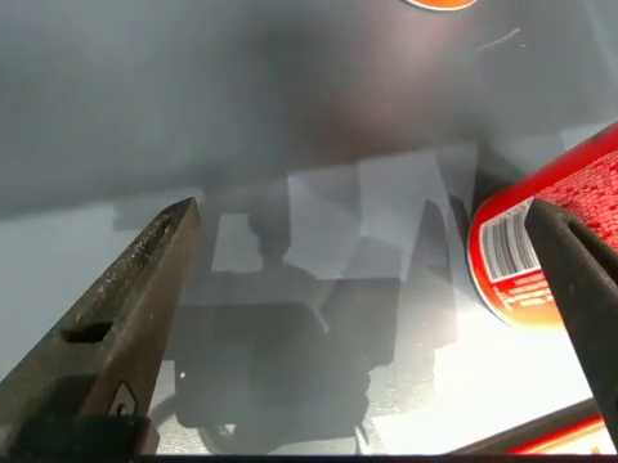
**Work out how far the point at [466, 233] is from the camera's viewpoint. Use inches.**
6.8in.

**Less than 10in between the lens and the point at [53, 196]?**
Yes.

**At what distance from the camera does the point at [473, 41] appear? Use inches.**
8.0in.

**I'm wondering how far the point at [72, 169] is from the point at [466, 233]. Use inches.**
6.0in.

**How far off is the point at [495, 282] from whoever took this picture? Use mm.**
151mm.

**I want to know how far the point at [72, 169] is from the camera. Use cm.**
15.5cm.

